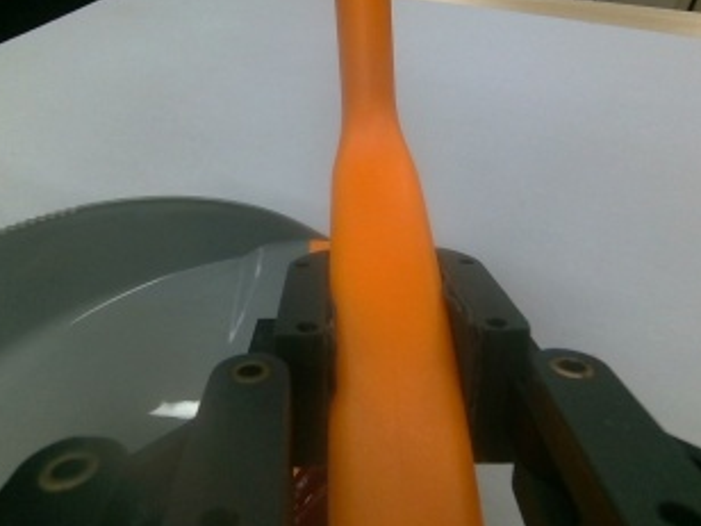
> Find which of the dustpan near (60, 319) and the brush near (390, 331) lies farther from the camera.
dustpan
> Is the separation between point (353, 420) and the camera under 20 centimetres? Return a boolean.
true
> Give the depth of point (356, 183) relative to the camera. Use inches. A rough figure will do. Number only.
5
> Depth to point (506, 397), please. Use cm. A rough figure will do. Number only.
8
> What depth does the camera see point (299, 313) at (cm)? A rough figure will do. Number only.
8
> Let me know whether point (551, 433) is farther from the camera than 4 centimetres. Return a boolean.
true
